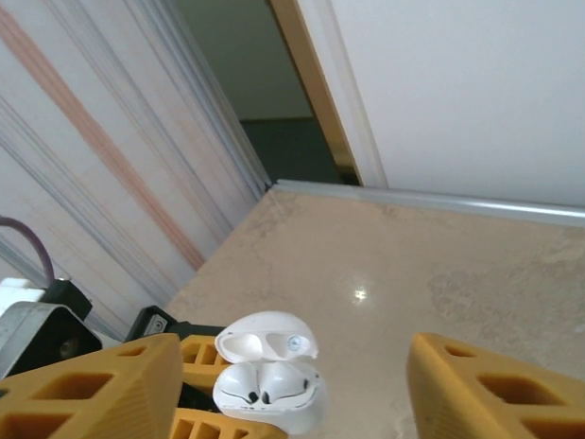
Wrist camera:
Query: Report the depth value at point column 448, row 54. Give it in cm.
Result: It's about 54.5 centimetres away.
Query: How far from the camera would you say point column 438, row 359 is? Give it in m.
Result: About 0.077 metres from the camera.
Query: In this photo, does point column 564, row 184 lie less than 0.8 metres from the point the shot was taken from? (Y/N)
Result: Y
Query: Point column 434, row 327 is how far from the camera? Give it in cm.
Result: Roughly 48.5 centimetres.
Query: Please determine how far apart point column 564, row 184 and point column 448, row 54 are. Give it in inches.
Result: Somewhere around 11.0 inches.
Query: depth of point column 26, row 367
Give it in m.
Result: Somewhere near 0.139 metres.
